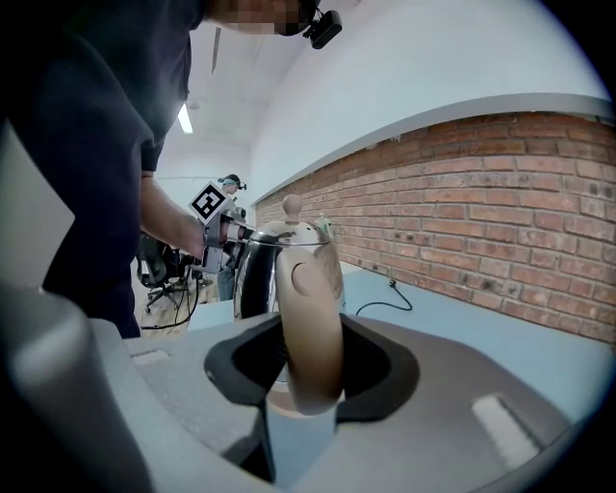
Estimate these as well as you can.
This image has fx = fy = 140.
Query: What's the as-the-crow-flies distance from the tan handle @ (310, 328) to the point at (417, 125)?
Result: 0.707m
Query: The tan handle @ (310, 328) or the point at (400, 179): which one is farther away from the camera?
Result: The point at (400, 179)
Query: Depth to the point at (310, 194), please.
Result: 1.183m
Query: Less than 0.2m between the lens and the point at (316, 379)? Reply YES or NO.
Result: YES
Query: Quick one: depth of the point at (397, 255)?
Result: 0.598m
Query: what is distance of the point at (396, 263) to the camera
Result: 0.605m
